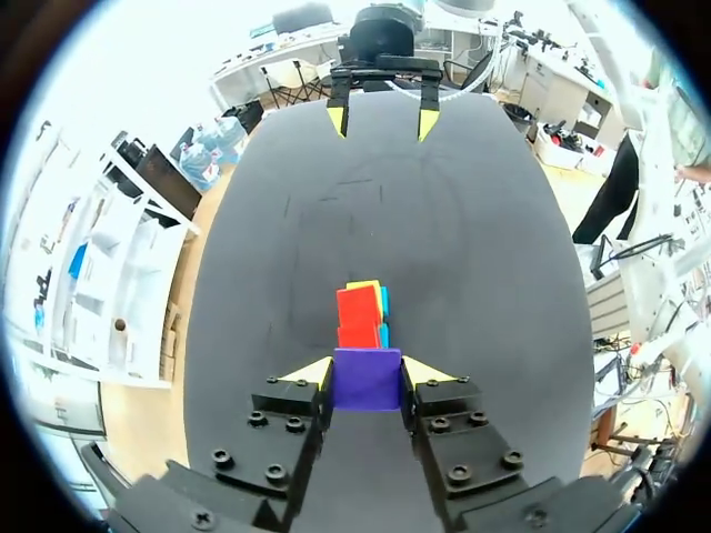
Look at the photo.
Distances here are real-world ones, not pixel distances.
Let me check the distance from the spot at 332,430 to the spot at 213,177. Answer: 2.141 metres
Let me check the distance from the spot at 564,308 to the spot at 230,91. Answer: 3.354 metres
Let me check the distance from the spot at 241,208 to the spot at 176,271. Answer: 1.544 metres
